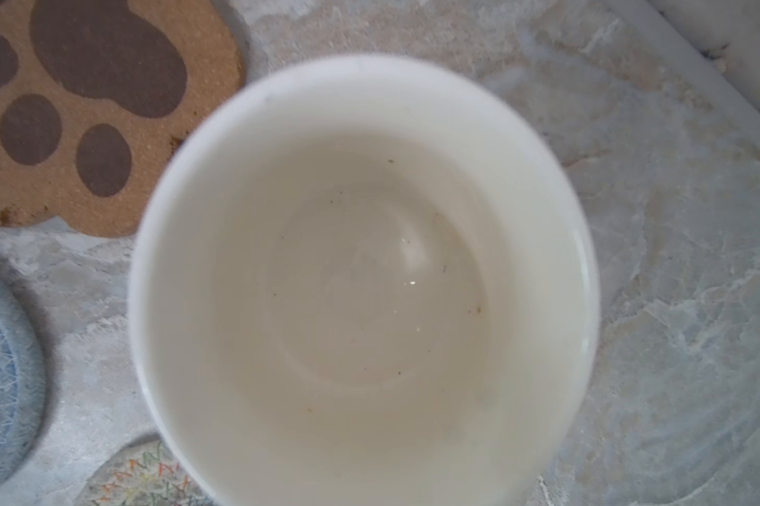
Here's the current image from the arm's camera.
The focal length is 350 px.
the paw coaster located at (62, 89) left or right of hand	left
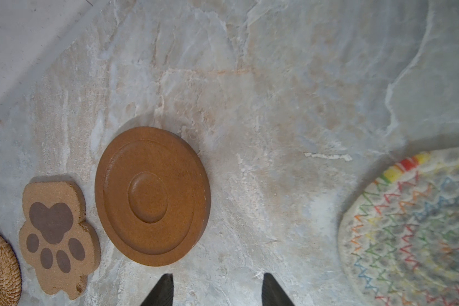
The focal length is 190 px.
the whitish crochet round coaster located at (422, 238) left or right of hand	right
